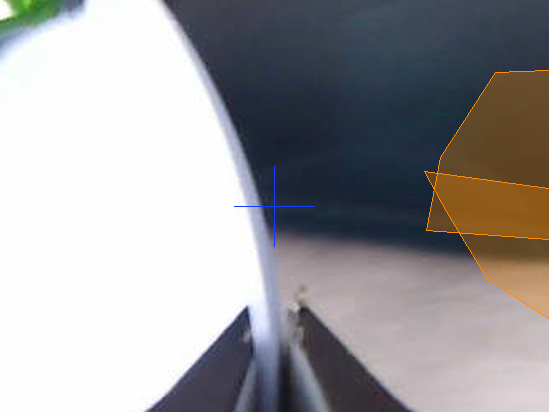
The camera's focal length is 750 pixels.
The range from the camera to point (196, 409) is 0.09 m.
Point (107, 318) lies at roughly 0.16 m from the camera.
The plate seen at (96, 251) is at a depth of 0.16 m.
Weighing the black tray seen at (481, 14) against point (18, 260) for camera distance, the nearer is point (18, 260).
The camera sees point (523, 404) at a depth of 0.22 m.
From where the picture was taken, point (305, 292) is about 0.26 m away.
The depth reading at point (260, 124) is 0.28 m.
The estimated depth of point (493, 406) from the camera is 0.23 m.
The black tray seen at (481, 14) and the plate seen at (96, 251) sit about 0.15 m from each other.
